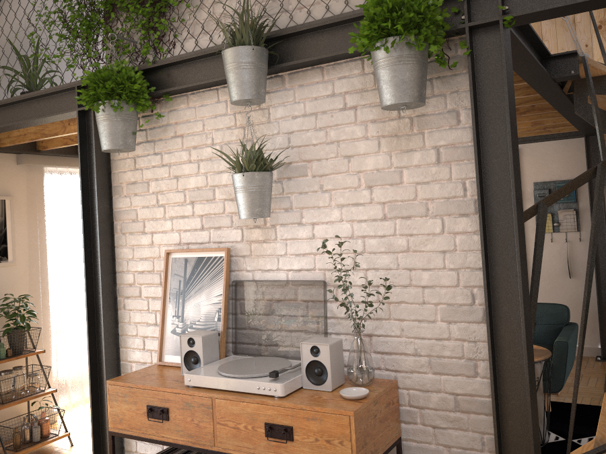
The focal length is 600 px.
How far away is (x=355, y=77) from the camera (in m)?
2.59

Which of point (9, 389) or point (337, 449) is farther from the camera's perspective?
point (9, 389)

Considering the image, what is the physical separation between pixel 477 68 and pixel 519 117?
311cm

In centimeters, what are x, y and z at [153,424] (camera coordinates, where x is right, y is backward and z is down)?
(-65, -264, 86)

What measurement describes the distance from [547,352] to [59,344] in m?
4.03

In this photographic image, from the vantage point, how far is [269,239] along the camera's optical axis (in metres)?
2.85

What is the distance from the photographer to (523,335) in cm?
220

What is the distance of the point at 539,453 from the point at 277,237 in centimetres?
140

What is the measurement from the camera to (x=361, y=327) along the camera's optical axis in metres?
2.50

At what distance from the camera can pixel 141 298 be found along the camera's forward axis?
130 inches

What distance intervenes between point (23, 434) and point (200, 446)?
105 inches

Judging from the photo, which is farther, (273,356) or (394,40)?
(273,356)

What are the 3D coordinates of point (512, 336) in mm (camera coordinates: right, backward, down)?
(784, -2273, 410)

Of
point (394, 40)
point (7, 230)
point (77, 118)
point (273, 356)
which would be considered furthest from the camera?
point (7, 230)

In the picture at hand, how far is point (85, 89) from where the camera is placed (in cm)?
302

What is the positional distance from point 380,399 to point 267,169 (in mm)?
1068

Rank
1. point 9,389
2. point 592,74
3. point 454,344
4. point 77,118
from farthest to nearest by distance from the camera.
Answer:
point 9,389 → point 592,74 → point 77,118 → point 454,344

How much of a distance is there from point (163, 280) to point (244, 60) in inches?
48.2

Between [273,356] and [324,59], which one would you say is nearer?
[324,59]

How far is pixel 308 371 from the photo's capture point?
247cm

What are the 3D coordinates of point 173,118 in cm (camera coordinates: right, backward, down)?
(-69, -312, -58)

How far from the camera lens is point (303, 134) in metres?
2.73

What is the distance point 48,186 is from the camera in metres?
5.30
